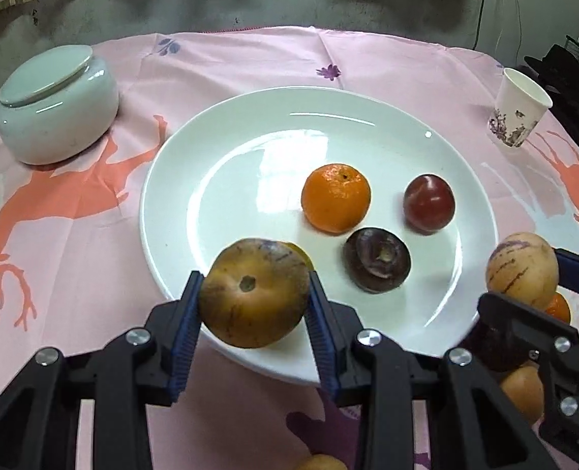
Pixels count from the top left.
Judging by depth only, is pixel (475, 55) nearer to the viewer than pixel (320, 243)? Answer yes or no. no
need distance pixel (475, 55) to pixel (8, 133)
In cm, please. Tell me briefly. Around 71.3 centimeters, point to point.
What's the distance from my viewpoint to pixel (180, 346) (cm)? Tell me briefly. 7.9 centimeters from the camera.
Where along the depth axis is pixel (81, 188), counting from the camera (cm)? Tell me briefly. It's roughly 21.8 centimeters from the lens.
